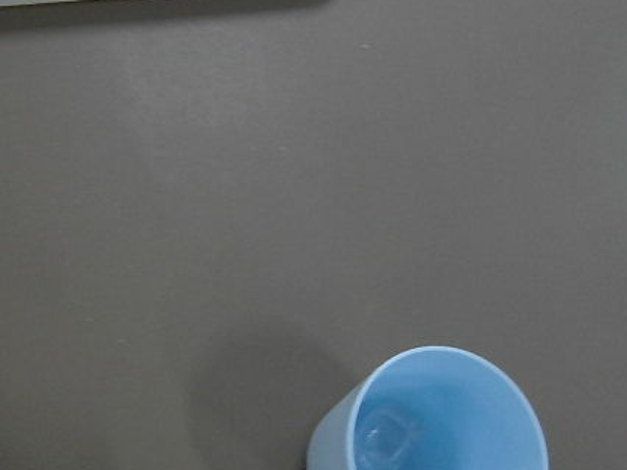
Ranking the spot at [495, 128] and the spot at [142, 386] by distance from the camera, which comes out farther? the spot at [495, 128]
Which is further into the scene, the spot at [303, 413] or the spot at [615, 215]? the spot at [615, 215]
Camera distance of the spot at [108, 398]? 28.5 cm
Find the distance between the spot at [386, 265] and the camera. 34.9 cm
